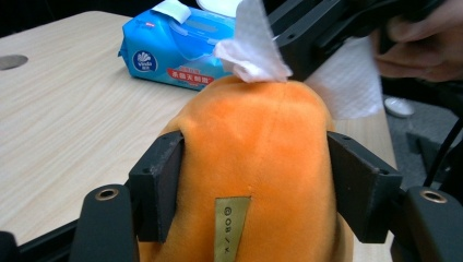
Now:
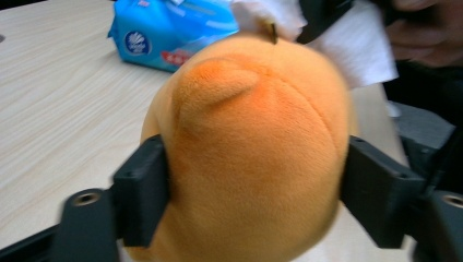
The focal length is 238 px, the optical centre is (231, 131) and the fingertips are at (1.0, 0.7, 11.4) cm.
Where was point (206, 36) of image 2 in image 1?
[208, 53]
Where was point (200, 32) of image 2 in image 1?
[201, 50]
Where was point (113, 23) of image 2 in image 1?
[122, 43]
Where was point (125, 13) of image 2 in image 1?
[133, 34]
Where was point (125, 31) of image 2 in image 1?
[133, 50]
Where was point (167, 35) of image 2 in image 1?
[171, 54]
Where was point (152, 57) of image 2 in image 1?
[158, 73]
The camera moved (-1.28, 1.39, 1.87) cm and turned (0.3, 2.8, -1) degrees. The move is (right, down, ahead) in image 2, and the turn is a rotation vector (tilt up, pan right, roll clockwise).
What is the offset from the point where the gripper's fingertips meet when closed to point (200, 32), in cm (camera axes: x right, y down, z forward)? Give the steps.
In image 1: (201, 50)
Lens distortion: small
With the camera's turn undone = (201, 50) rotated by (-0.3, -2.8, 1) degrees = (191, 50)
Shift in y = 50 - 32 = 18 px
Pixels from centre = 50 - 131 = -81 px
Depth = (focal length * move down - pixels from centre * move ahead) / shift = (238 * 1.39 - (-81) * 1.87) / 18 = (330.82 - (-151.47)) / 18 = 482.29 / 18 = 26.8 cm
Right of the camera = (x - centre x) * depth / focal length = (200 - 231) * 26.8 / 238 = -3.5 cm
Down from the camera = (y - centre y) * depth / focal length = (32 - 131) * 26.8 / 238 = -11.1 cm
Offset = (right, down, depth) - fingertips = (-3.5, -11.1, 26.8) - (1.0, 0.7, 11.4) = (-4.5, -11.8, 15.4) cm
Between the fingers? no
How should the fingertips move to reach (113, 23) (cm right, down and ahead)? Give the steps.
In image 1: (122, 43)
Lens distortion: small, but the shift is too small to rely on once the turn is undone
Estimated depth ~ 27.1 cm
Right of the camera ~ -13.6 cm
Down from the camera ~ -12.4 cm
Offset = (right, down, depth) - fingertips = (-13.6, -12.4, 27.1) - (1.0, 0.7, 11.4) = (-14.6, -13.1, 15.7) cm
Between the fingers? no
